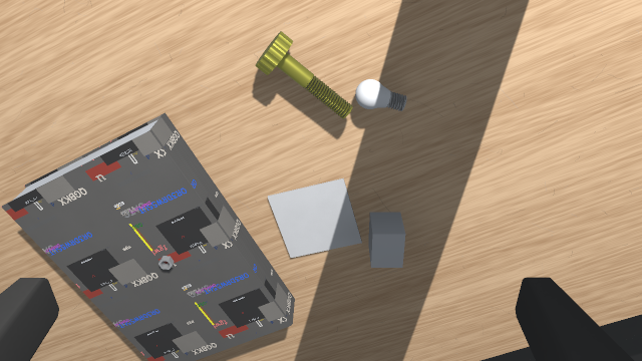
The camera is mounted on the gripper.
distance from fingertips to the nut at (165, 265) - 31.2 centimeters
the bulb at (378, 96) lateral displacement relative to the gripper - right: 4.4 centimeters
side shift to align with the book at (143, 224) - left: 13.0 centimeters
wrist cam up-down from the gripper axis to the spot at (250, 324) - down: 24.7 centimeters
finger-to-bolt at (300, 74) gap - 24.4 centimeters
the block at (386, 240) left-right relation to gripper - right
Euclidean distance to the spot at (341, 350) from fingertips - 40.6 centimeters
